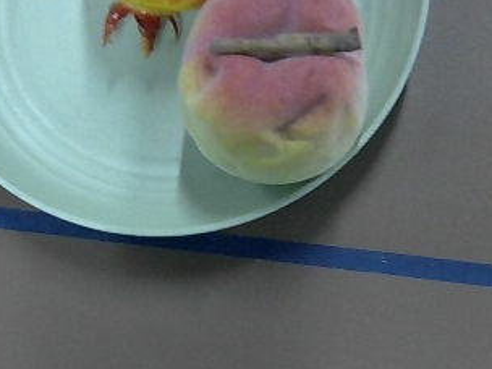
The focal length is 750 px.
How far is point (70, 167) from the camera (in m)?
0.337
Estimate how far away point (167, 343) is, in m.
0.342
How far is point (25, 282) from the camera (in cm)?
34.7
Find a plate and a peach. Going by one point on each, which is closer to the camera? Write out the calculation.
Plate: at (68, 118), depth ≈ 34.4 cm
Peach: at (274, 122), depth ≈ 27.6 cm
Compare the depths: 27.6 < 34.4
Answer: peach
